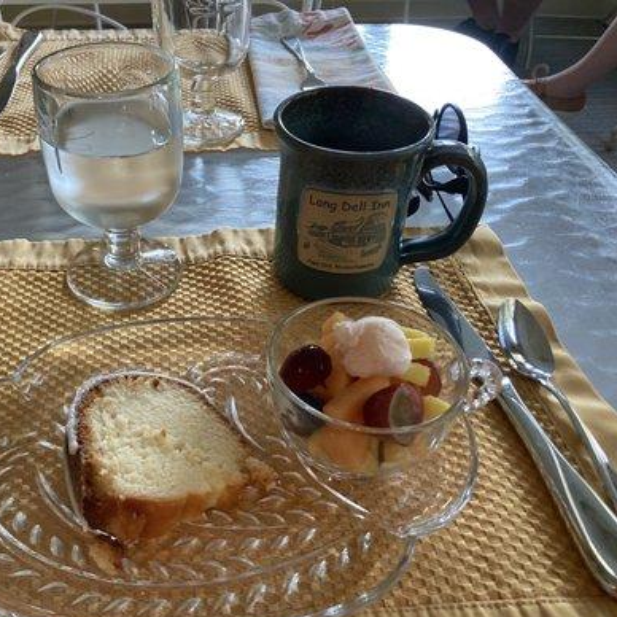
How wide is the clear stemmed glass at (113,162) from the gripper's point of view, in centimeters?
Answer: Approximately 7.3 centimeters.
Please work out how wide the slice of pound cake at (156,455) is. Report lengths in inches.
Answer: Approximately 3.0 inches.
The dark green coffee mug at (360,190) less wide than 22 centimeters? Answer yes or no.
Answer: Yes.
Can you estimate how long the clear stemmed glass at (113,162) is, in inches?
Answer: Approximately 5.7 inches.
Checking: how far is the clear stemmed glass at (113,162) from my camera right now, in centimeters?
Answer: Approximately 65.3 centimeters.
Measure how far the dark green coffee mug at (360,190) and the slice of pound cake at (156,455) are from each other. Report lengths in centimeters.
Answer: Approximately 17.3 centimeters.
